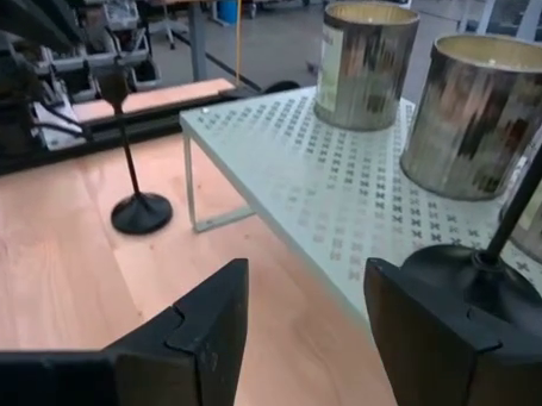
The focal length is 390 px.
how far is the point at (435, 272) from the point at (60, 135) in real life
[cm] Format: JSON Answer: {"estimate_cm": 52.9}
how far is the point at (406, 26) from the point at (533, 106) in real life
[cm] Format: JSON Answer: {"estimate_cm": 11.7}
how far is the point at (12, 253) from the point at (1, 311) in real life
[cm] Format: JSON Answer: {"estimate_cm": 7.6}
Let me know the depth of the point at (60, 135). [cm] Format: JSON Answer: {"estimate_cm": 53.6}
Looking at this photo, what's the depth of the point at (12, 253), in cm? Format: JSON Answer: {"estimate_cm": 38.9}
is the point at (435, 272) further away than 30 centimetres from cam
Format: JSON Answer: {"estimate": false}
